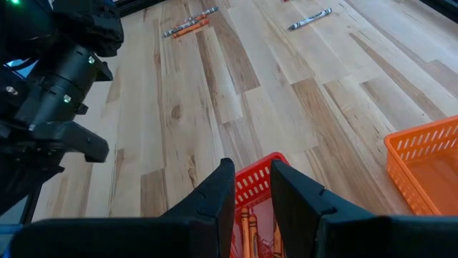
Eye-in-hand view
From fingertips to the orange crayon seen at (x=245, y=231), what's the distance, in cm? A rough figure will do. ~18 cm
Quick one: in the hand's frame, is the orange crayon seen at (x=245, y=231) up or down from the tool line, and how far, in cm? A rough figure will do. down 14 cm
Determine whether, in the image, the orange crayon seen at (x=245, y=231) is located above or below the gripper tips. below
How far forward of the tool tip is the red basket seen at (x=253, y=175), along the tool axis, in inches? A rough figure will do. ~5 in
